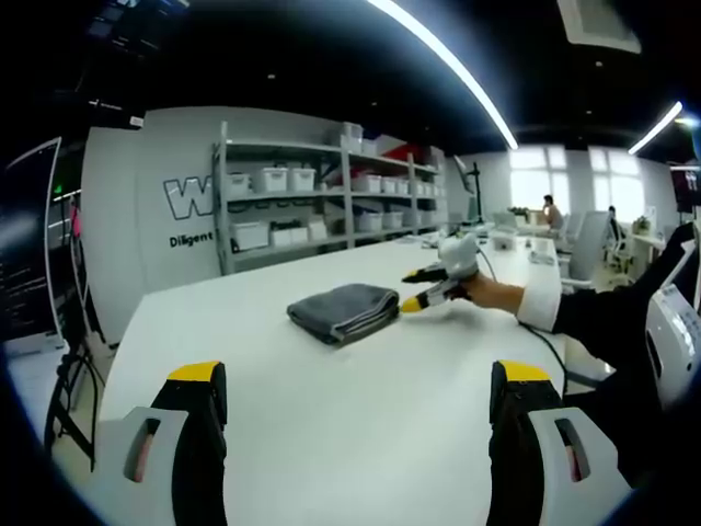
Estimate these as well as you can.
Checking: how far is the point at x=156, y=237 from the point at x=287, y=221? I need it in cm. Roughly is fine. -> roughly 173 centimetres
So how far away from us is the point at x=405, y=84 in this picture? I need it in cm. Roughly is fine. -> roughly 254 centimetres
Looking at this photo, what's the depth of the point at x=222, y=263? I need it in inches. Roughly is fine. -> roughly 93 inches
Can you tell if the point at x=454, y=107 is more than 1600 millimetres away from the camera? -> yep
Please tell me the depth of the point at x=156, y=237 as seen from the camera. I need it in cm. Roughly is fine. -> roughly 178 centimetres
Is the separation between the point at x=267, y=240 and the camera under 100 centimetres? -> nope
